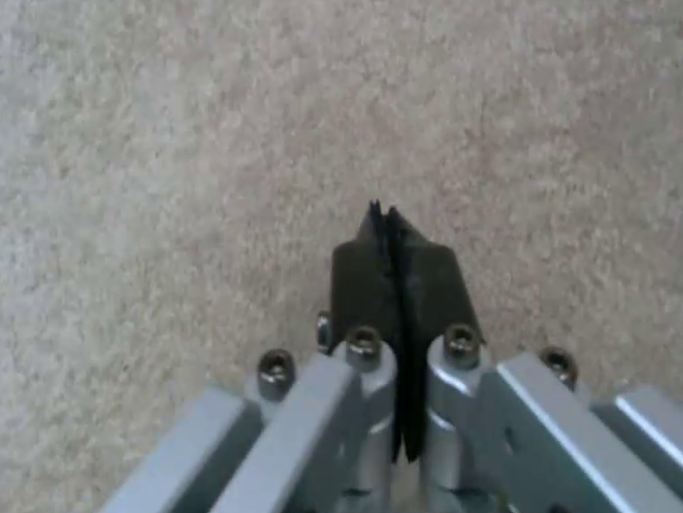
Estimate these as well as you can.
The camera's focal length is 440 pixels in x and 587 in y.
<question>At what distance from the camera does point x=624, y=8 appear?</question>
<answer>162 mm</answer>
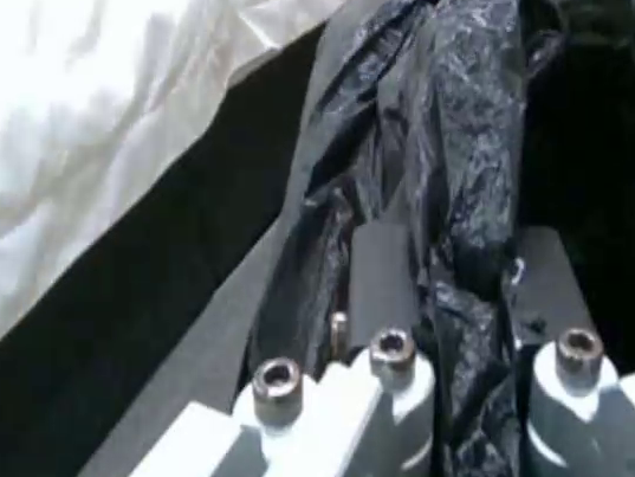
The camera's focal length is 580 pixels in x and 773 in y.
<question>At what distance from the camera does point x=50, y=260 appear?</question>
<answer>391 mm</answer>
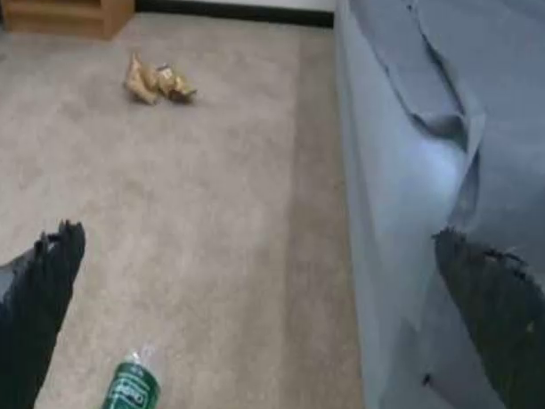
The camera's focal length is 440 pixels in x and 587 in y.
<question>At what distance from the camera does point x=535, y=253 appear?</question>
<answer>341 mm</answer>
